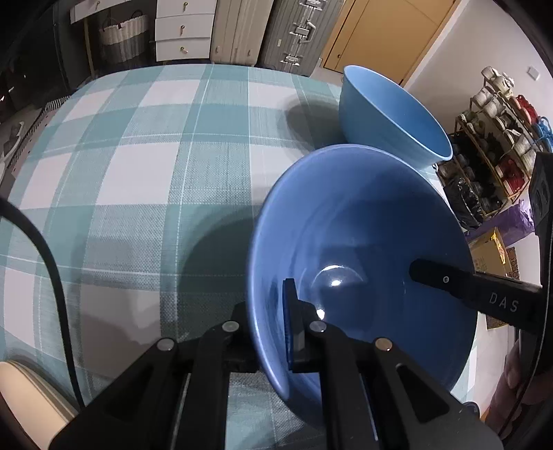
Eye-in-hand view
In this photo, of pixel x=311, y=164 and pixel x=213, y=292, the more distant one is pixel x=213, y=292.
The segment joining pixel x=213, y=292 and pixel x=311, y=164 has a length of 10.9 centimetres.
A string stretched from pixel x=312, y=143 to pixel x=385, y=143 would measure 8.9 centimetres.
Pixel x=385, y=143 lies at roughly 17.8 centimetres from the camera.
The range from the camera to pixel x=149, y=115 is 19.9 centimetres.
